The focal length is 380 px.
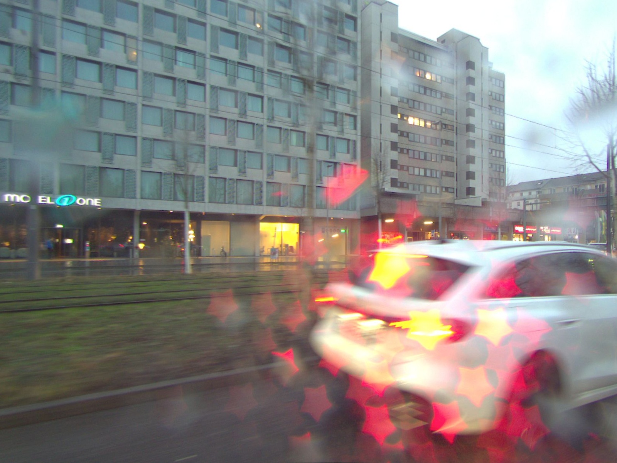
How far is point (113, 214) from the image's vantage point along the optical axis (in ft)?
116

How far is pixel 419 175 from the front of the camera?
64.7 meters

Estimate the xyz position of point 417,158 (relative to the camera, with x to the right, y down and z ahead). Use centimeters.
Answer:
(1884, -1210, 6461)

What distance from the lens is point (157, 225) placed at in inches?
1450

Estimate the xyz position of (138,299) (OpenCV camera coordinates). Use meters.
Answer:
(-3.45, 1.34, 7.99)

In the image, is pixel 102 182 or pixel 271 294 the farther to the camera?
pixel 102 182

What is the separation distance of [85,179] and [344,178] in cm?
2524

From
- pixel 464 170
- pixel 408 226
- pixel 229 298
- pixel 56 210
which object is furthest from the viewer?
pixel 464 170

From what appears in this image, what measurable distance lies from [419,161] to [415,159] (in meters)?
1.10

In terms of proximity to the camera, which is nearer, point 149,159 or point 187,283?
point 187,283

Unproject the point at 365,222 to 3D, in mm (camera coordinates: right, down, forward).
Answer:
(8473, -1337, 55541)

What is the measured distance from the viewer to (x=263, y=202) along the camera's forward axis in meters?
39.2

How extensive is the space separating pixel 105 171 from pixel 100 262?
766 centimetres

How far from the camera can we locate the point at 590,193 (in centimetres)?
4291

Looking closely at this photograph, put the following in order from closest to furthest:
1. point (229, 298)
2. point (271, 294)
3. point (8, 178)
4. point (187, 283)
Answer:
point (229, 298), point (271, 294), point (187, 283), point (8, 178)

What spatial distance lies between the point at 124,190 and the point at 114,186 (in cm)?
196

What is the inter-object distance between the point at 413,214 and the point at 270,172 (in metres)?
18.8

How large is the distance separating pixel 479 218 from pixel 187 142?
49.0 metres

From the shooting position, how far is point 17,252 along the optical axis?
3227 centimetres

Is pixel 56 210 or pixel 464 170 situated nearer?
pixel 56 210

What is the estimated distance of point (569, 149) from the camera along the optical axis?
11.2 meters

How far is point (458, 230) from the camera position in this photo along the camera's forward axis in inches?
1726

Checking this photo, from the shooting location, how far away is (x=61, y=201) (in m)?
31.5
